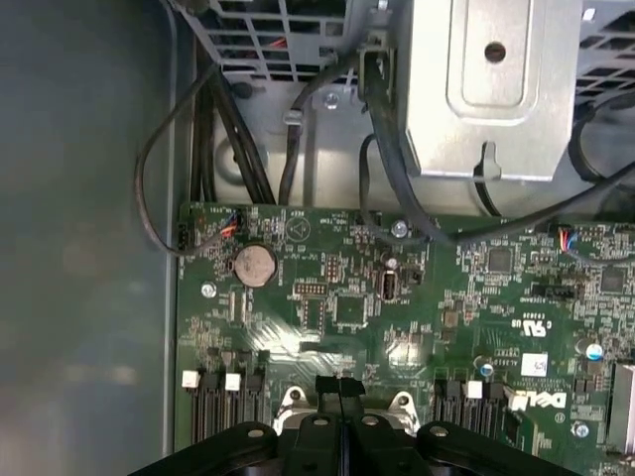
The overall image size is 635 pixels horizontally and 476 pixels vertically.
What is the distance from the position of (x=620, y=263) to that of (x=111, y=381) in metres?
0.242

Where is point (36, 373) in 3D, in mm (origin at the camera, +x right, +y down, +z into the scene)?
(-77, 36, 106)

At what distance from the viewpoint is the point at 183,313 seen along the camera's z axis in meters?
0.204

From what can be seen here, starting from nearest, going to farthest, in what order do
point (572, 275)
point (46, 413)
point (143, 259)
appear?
point (46, 413) < point (143, 259) < point (572, 275)

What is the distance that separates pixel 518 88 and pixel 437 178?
1.34 inches

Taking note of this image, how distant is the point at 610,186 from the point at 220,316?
0.649 ft

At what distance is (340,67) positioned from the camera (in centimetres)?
16.8

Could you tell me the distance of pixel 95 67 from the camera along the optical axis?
12.7cm

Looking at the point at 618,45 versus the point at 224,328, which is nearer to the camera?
the point at 618,45

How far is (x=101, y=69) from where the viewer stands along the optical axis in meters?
0.130

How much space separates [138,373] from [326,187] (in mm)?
128

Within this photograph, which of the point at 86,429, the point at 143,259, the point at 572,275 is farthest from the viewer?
the point at 572,275

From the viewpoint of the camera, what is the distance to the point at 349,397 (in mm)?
140

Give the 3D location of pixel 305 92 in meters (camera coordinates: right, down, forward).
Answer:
(-0.006, -0.076, 0.199)

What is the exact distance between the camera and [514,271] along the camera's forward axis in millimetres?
200

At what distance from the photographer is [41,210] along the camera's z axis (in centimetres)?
10.5

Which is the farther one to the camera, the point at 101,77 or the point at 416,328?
the point at 416,328

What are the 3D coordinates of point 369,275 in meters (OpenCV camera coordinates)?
(0.027, 0.017, 0.201)

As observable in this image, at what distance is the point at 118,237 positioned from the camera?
0.485 feet

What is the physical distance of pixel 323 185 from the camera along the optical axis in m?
0.213

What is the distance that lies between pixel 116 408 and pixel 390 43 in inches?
6.67

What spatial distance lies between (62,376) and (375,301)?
0.137 meters

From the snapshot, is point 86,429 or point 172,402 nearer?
point 86,429
